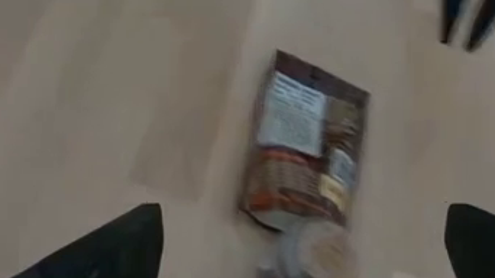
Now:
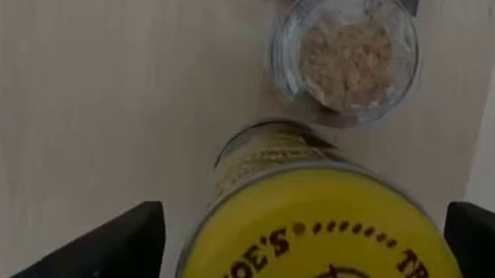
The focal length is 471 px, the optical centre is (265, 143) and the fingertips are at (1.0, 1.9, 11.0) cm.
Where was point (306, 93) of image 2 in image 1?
[303, 269]
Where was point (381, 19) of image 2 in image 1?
[338, 234]
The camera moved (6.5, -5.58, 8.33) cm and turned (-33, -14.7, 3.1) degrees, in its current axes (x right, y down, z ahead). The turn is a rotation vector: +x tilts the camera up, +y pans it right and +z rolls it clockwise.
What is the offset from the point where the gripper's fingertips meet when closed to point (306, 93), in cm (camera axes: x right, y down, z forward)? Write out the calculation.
In image 1: (303, 269)
Lens distortion: small
Without the rotation = (303, 269) rotated by (33, 14.7, -3.1) degrees = (435, -19)
Shift in x = 435 − 306 = 129 px
Pixels from centre = 435 − 265 = 170 px
Depth = (focal length × move right − pixels from centre × move ahead) / shift = (471 × 6.5 − 170 × 8.33) / 129 = (3061.5 − 1416.1) / 129 = 1645.4 / 129 = 12.8 cm
Right of the camera = (x − centre x) × depth / focal length = (306 − 265) × 12.8 / 471 = 1.1 cm
Down from the camera = (y − centre y) × depth / focal length = (93 − 143) × 12.8 / 471 = -1.4 cm
Offset = (right, down, depth) − fingertips = (1.1, -1.4, 12.8) − (1.0, 1.9, 11.0) = (0.1, -3.3, 1.8) cm
Between the fingers? no
